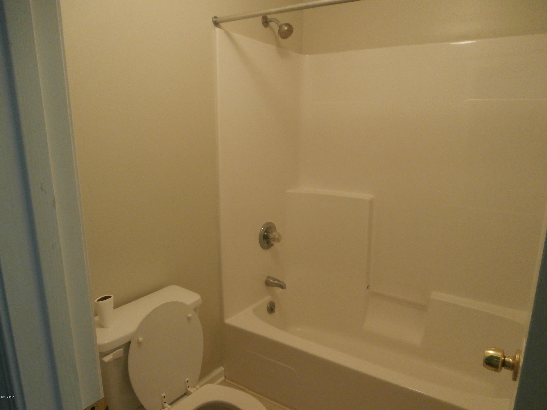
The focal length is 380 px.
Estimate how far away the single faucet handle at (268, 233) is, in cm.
234.8
